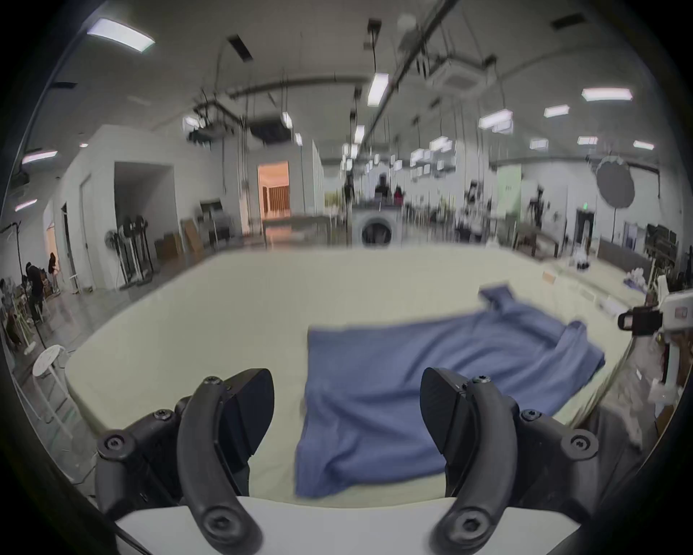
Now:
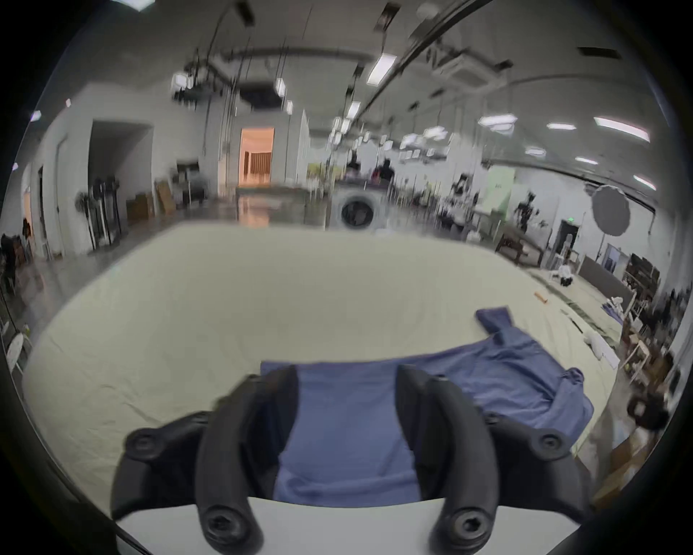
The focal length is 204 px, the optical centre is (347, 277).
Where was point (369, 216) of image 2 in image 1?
[388, 236]
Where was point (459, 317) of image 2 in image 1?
[464, 296]
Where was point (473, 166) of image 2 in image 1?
[482, 171]
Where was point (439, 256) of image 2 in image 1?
[449, 257]
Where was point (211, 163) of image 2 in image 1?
[233, 201]
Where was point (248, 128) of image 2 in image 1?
[263, 164]
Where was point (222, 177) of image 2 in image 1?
[244, 214]
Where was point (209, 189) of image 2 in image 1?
[233, 227]
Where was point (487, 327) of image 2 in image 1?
[489, 301]
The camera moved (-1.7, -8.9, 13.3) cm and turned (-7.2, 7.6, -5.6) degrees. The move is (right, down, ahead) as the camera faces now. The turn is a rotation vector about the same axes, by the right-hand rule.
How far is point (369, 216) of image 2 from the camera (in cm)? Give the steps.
In image 1: (388, 236)
Lens distortion: small
With the camera's turn undone = (388, 236) rotated by (7.2, -7.6, 5.6) degrees = (366, 213)
Disparity in x = 366 - 369 = -3 px, too small to triangulate
Depth ≈ 221.3 cm
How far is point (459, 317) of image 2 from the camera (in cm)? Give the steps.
In image 1: (464, 296)
Lens distortion: too large to triangulate
Depth ≈ 48.4 cm
